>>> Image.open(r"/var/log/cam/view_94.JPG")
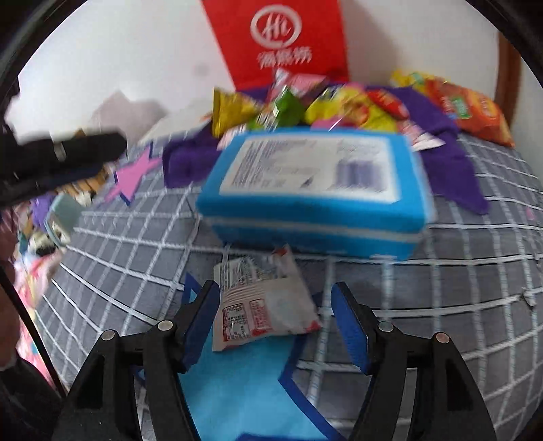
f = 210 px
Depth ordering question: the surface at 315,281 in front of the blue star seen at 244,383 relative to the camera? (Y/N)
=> N.
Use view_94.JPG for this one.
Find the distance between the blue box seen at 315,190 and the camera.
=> 11.7 centimeters.
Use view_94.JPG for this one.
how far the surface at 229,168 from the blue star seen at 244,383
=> 15.0 centimeters.
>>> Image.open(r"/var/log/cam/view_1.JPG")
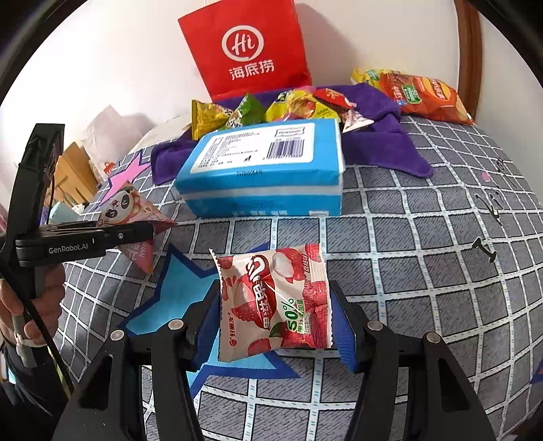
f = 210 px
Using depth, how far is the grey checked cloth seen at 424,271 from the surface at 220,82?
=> 48.3 centimeters.
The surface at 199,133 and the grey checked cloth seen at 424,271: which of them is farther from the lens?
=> The surface at 199,133.
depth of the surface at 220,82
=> 35.9 centimeters.
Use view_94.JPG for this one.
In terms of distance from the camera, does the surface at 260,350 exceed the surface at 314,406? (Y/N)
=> Y.
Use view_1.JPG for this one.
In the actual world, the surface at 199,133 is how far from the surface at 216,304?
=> 30.9 centimeters.
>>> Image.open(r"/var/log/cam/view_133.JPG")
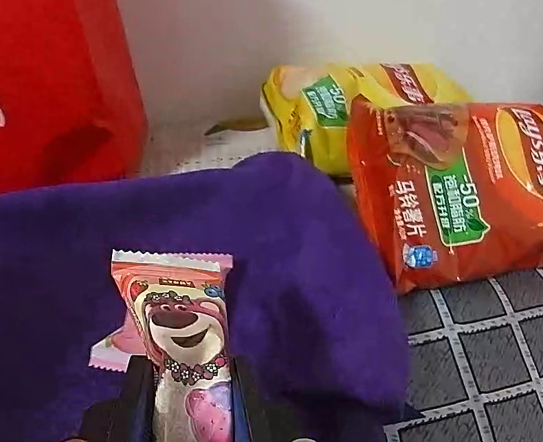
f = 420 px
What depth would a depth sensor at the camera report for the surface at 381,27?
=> 34.8 centimeters.
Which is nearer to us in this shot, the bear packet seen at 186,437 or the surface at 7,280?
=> The bear packet seen at 186,437.
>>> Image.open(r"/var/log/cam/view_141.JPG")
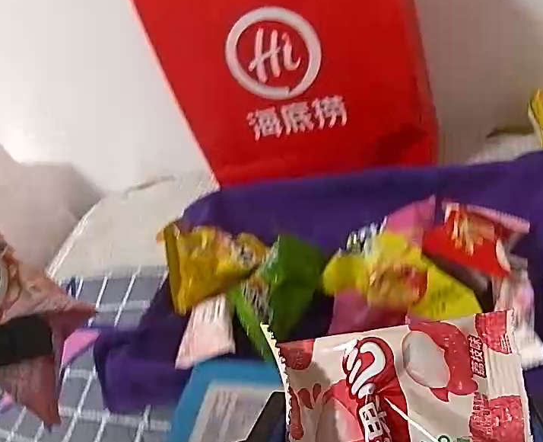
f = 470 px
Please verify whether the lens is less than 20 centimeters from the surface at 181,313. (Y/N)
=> N.
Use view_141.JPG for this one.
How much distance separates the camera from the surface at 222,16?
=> 37.3 centimeters.
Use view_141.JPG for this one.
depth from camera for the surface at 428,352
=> 10.4 centimeters.
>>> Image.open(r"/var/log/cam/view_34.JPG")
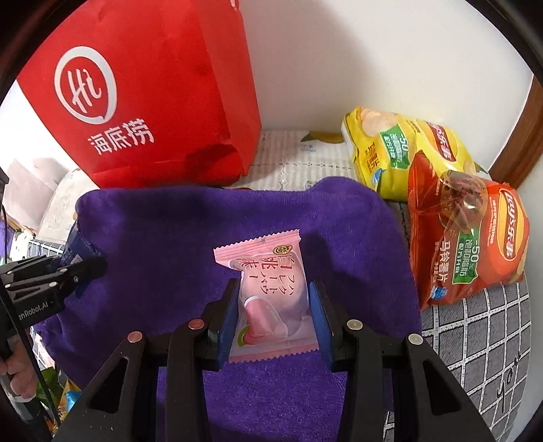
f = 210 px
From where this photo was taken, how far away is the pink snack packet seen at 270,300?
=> 10.2 centimeters.
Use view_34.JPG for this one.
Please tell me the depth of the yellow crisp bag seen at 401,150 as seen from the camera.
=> 14.8 centimeters.
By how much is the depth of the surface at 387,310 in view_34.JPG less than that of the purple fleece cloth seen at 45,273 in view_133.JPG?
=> 10.7 centimeters.
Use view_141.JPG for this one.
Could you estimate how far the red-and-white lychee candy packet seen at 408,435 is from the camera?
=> 9.2 centimeters.
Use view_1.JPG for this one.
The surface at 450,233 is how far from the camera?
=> 14.3 centimeters.
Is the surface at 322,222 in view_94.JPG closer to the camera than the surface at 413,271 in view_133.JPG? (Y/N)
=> Y.
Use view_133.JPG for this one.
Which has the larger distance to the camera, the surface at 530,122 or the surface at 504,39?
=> The surface at 504,39.
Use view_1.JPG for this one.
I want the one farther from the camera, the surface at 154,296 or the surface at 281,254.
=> The surface at 154,296.
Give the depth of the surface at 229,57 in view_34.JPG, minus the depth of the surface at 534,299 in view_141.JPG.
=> -14.8 centimeters.
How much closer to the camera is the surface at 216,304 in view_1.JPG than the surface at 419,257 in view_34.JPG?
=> 2.8 centimeters.
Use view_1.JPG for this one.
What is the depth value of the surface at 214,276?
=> 17.5 centimeters.
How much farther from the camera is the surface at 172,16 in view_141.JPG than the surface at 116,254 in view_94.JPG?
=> 18.0 centimeters.
